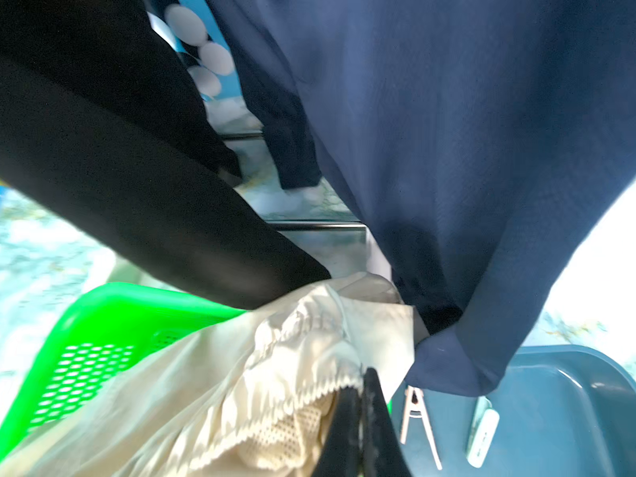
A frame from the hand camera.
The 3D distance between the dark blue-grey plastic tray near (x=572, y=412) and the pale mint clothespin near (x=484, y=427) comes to 10.6 centimetres.
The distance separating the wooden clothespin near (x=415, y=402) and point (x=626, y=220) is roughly 36.3 centimetres.
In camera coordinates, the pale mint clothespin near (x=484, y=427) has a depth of 25.1 centimetres.
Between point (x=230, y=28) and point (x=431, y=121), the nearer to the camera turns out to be point (x=431, y=121).
